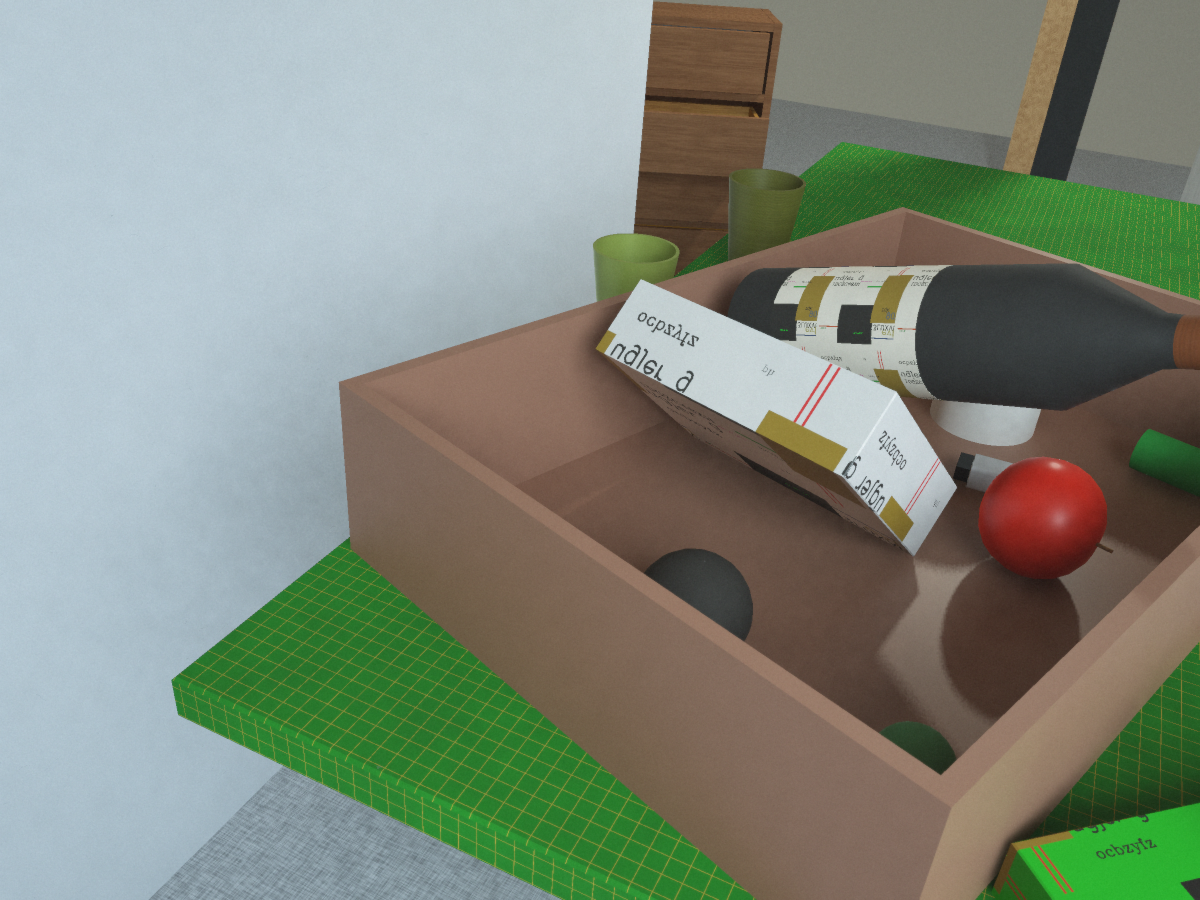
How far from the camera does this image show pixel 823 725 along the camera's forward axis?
396 millimetres

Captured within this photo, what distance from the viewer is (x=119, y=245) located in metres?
0.879

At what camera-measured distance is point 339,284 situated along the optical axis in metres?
1.165

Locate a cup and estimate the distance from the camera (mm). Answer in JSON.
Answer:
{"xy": [761, 209], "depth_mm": 1055}

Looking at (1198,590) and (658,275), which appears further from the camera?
(658,275)

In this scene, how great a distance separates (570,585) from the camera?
0.493 meters

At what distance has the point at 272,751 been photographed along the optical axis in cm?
54.4

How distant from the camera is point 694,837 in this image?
484 millimetres

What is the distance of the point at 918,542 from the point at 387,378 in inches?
14.13

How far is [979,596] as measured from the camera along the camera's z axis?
65.9 cm

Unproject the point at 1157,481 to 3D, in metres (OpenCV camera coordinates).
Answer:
(0.428, 0.024, 0.797)

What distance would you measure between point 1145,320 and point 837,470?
19.2cm

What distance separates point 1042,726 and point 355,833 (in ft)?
3.370

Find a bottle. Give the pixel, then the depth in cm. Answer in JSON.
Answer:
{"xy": [972, 329], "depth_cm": 62.1}

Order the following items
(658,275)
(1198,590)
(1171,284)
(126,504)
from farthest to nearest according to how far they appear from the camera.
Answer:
1. (1171,284)
2. (126,504)
3. (658,275)
4. (1198,590)

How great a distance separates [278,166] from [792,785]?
834 mm

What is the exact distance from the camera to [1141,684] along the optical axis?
548mm

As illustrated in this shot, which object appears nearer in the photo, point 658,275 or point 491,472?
point 491,472

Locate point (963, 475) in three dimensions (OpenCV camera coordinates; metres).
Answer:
(0.269, 0.019, 0.767)
